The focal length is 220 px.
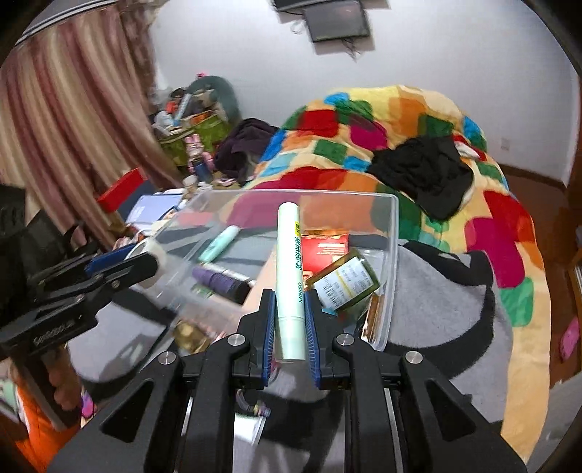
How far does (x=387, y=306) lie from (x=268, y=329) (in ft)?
0.245

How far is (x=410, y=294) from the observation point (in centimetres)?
19.3

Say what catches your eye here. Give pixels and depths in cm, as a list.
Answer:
- pale green tube [288,280]: 12.0 cm
- bin [391,262]: 14.3 cm
- printed label [344,282]: 16.9 cm
- white tube [251,428]: 12.4 cm

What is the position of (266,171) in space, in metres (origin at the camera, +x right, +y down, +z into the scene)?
(-0.060, -0.214, 0.664)

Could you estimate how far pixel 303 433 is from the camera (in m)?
0.122

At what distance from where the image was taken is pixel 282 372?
0.167m

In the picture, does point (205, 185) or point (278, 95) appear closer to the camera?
point (205, 185)

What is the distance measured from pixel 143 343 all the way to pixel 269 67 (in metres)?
1.811

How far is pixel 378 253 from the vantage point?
0.803 feet

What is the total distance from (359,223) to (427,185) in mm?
374

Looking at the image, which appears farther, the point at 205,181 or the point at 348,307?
the point at 205,181

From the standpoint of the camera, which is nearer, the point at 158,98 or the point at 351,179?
the point at 351,179

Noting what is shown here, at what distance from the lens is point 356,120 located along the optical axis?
66.5 cm

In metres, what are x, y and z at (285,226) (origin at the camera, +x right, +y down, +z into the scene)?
(0.000, -0.010, 0.148)

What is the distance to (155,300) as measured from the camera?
24.9 cm

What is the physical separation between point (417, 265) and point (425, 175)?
39.7 centimetres

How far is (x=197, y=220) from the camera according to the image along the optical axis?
296 mm

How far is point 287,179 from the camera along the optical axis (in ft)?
1.697
